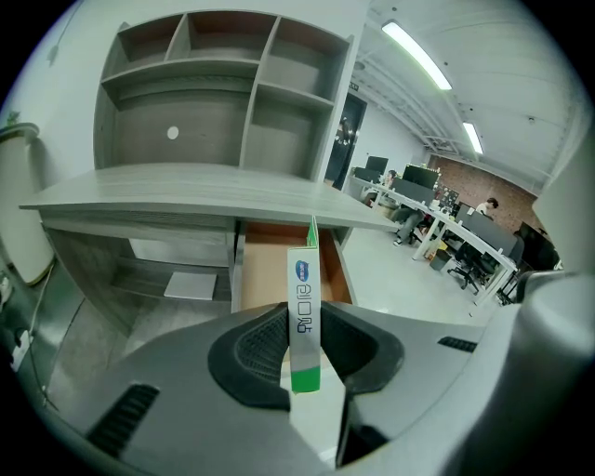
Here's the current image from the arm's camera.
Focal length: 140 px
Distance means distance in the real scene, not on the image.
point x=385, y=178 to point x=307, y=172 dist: 2688 mm.
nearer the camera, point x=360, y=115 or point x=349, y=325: Point x=349, y=325.
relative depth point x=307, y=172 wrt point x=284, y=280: 280 mm.
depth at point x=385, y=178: 2432 mm.
